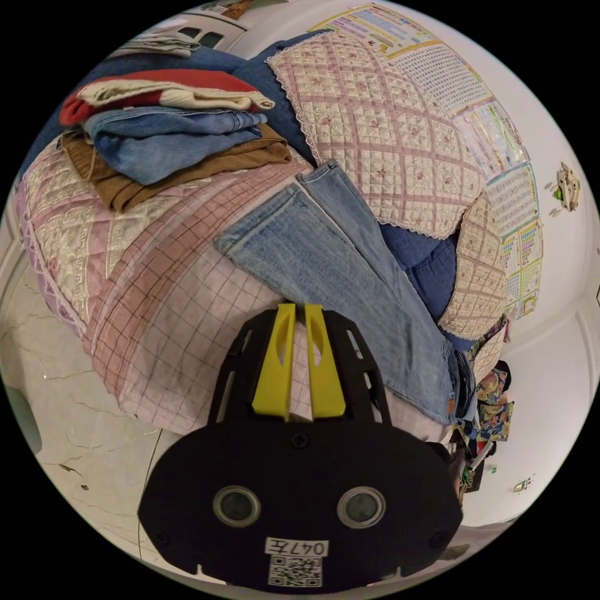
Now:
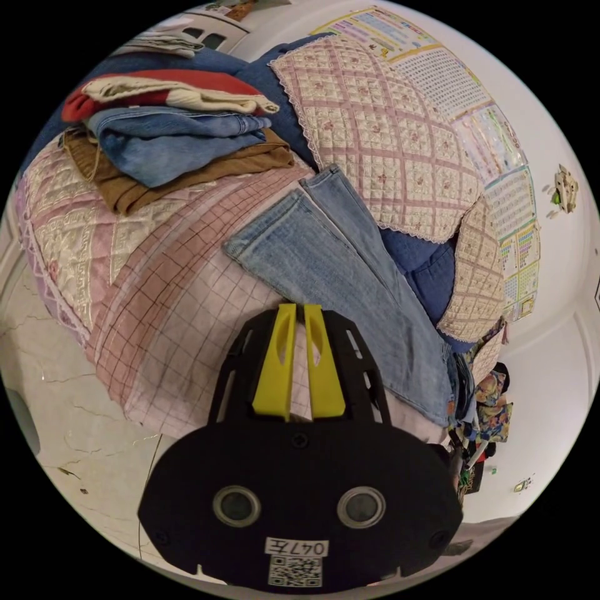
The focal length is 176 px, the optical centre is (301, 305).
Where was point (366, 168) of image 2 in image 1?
[365, 163]
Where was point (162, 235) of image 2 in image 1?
[156, 230]
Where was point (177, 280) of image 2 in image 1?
[168, 274]
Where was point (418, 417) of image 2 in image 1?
[417, 415]
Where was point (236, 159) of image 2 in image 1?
[231, 155]
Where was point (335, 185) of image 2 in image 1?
[334, 181]
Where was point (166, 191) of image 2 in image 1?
[161, 188]
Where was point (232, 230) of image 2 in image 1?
[224, 225]
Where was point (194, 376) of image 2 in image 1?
[183, 368]
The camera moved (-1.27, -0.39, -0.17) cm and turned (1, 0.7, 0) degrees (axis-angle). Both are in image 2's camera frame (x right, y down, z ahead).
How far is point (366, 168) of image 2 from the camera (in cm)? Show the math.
Same point in image 1: (365, 163)
Lens distortion: too large to triangulate
Depth: about 46.6 cm
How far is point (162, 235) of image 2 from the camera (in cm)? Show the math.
Same point in image 1: (156, 230)
Lens distortion: too large to triangulate
Depth: about 14.7 cm
